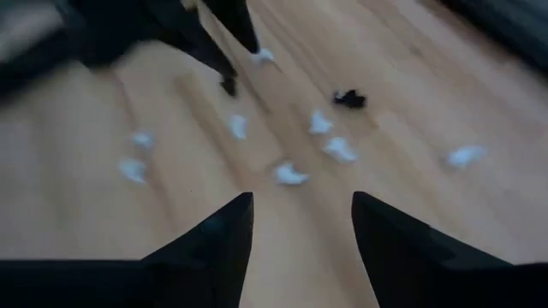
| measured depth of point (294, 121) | 31.0 centimeters. |
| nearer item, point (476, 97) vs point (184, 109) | Point (476, 97). |
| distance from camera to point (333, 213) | 26.7 centimeters. |
